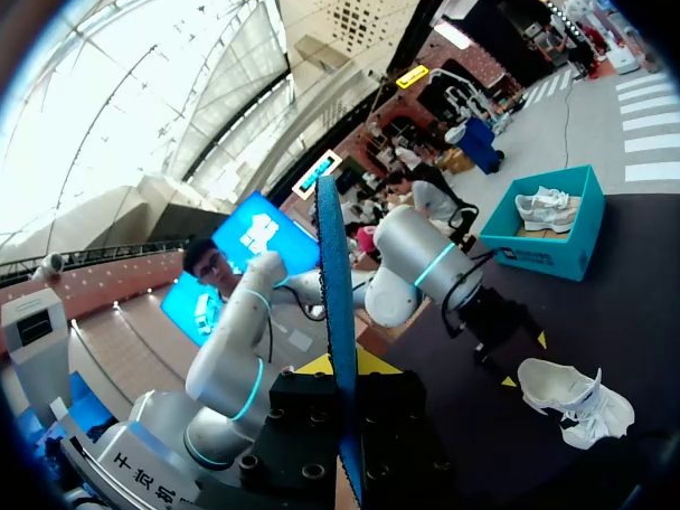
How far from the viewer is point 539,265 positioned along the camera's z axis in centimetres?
47.3

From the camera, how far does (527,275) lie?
21.13 inches

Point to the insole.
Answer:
(330,279)

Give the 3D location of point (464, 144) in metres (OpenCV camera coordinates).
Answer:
(1.842, -1.671, 2.893)

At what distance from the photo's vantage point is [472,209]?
1865 mm

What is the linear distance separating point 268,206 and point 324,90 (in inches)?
217.45

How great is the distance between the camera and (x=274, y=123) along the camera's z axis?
5478 mm

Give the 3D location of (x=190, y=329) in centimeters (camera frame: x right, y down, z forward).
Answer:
(-95.7, 46.2, 123.0)

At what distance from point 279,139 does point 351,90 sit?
2.658m

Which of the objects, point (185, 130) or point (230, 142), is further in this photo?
point (230, 142)

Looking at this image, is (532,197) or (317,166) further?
(317,166)

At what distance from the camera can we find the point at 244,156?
553.7cm

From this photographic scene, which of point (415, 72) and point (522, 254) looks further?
point (415, 72)

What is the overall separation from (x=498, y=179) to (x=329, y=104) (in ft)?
16.104

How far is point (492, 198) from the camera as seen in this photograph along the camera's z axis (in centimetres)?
257.1

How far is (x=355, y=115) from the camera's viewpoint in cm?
636.1

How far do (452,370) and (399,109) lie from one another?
23.147 feet

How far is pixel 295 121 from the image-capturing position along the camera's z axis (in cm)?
549.2
